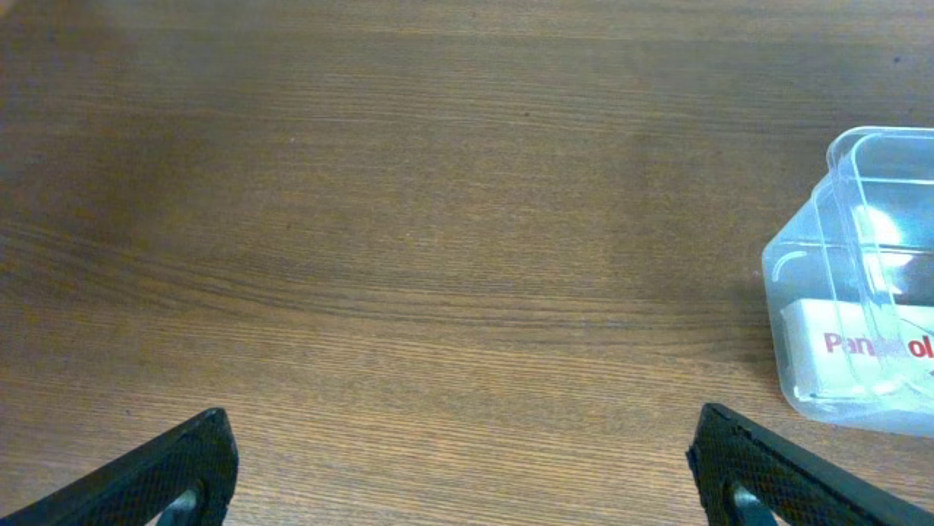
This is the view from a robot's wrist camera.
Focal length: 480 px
Input: Sideways move to line up with the container at pixel (848,257), please.
A. right by 0.176 m
B. left by 0.176 m
Output: A. right by 0.176 m
Input: How far in front of the tool tip does the container at pixel (848,257) sit along the approach axis, ignoring sideways offset?
A. 0.126 m
B. 0.088 m
Output: A. 0.126 m
